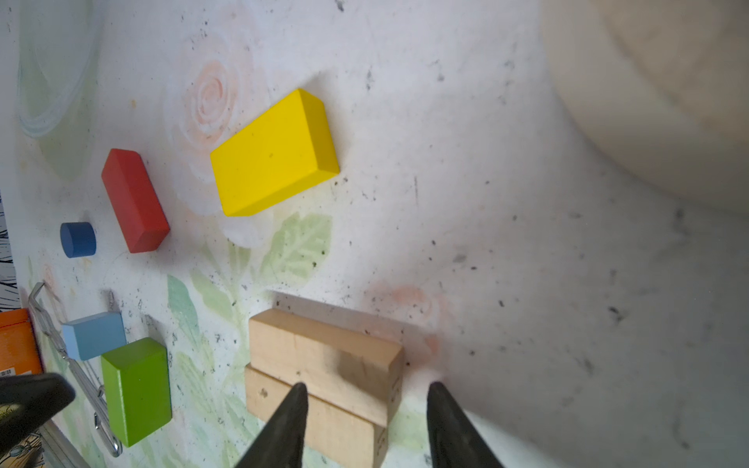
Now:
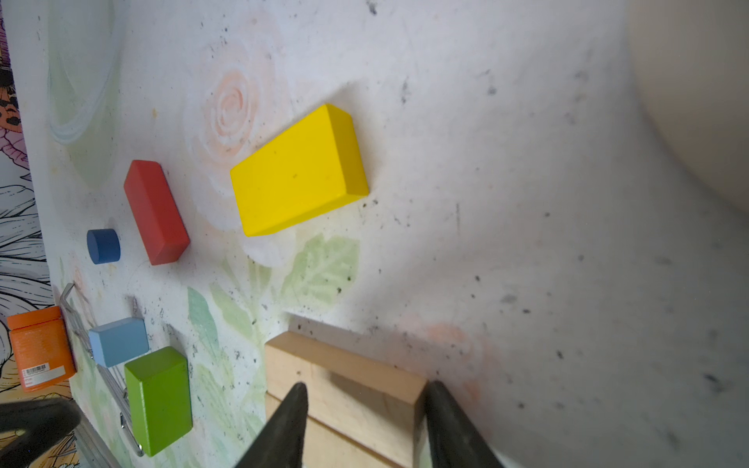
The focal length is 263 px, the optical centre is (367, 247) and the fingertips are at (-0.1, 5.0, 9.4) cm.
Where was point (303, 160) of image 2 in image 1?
[279, 141]
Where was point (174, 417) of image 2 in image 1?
[153, 406]
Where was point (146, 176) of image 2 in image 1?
[125, 164]
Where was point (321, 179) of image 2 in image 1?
[295, 157]
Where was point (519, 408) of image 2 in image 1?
[471, 355]
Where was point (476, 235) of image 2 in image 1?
[431, 204]
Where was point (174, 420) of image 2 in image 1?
[153, 408]
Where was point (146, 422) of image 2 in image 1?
[123, 411]
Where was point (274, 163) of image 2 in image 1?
[251, 145]
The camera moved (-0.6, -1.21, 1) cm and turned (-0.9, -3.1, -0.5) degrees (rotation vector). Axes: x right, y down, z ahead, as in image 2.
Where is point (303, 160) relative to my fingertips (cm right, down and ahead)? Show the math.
Same point in image 1: (279, 141)
Lens distortion: small
Without the rotation = (279, 141) rotated by (0.9, 3.1, 0.5) degrees = (295, 137)
Disparity in y = 137 - 160 = -23 px
Pixels from centre = 137 - 247 = -110 px
Depth = (focal length * move down - pixels from centre * move ahead) / disparity = (263 * (-1.21) - (-110) * 1) / (-23) = (-318.23 - (-110)) / (-23) = -208.23 / (-23) = 9.1 cm
Right of the camera: about -2.2 cm
Down from the camera: about -2.8 cm
Offset = (right, down, depth) - fingertips = (-2.2, -2.8, 9.1) - (-0.1, 5.0, 9.4) = (-2.1, -7.8, -0.3) cm
Between the fingers? no
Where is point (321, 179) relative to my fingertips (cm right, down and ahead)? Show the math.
Same point in image 1: (295, 157)
Lens distortion: small
Without the rotation = (295, 157) rotated by (0.9, 3.1, 0.5) degrees = (311, 153)
Disparity in y = 153 - 179 = -26 px
Pixels from centre = 153 - 247 = -94 px
Depth = (focal length * move down - pixels from centre * move ahead) / disparity = (263 * (-1.21) - (-94) * 1) / (-26) = (-318.23 - (-94)) / (-26) = -224.23 / (-26) = 8.6 cm
Right of the camera = (x - centre x) * depth / focal length = (321 - 367) * 8.6 / 263 = -1.5 cm
Down from the camera = (y - centre y) * depth / focal length = (179 - 247) * 8.6 / 263 = -2.2 cm
Offset = (right, down, depth) - fingertips = (-1.5, -2.2, 8.6) - (-0.1, 5.0, 9.4) = (-1.4, -7.2, -0.8) cm
Between the fingers? no
